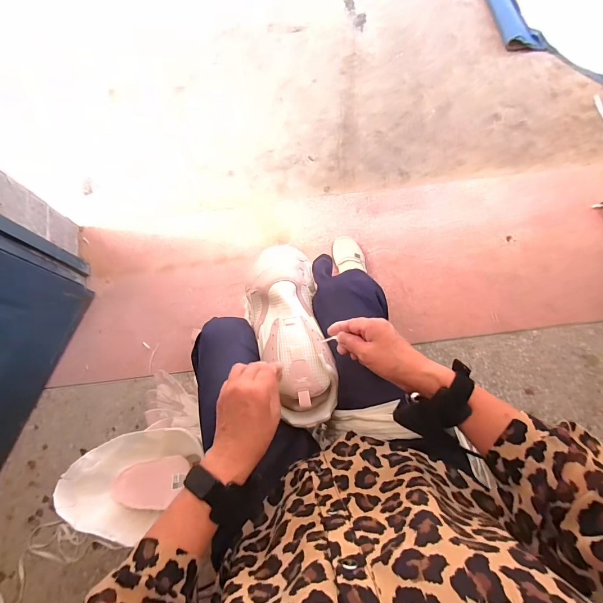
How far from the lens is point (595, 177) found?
3.526 feet

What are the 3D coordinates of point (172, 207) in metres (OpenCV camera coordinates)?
(-0.424, -0.308, 1.074)

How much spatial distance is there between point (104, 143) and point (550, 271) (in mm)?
1567

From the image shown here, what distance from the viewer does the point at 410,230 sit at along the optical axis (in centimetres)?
100.4

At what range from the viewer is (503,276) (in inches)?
38.99

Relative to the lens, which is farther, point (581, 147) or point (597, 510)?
point (581, 147)

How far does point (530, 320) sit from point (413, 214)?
465 mm

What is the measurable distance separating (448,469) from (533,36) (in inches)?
64.77

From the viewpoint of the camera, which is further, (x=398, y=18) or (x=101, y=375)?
(x=398, y=18)

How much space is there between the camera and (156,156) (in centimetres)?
116.6

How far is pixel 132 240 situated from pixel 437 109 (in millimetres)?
1140

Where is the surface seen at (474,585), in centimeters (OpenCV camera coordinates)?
(10.0, 16.5, 18.9)

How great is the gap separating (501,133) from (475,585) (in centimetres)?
136.9

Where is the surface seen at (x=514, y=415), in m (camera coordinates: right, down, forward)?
(0.200, 0.108, 0.307)

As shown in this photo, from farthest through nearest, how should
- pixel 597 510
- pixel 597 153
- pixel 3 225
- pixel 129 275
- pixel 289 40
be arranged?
pixel 289 40, pixel 597 153, pixel 129 275, pixel 3 225, pixel 597 510

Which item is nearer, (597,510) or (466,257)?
(597,510)

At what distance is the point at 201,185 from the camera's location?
3.656ft

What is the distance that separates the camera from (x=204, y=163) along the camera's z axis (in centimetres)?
114.5

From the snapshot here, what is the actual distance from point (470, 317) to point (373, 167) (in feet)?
1.91

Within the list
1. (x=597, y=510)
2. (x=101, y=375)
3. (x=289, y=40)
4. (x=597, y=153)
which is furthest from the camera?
(x=289, y=40)

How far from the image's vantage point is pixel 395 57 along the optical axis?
1.27m

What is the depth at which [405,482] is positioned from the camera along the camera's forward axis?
324 mm

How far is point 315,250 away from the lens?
994mm
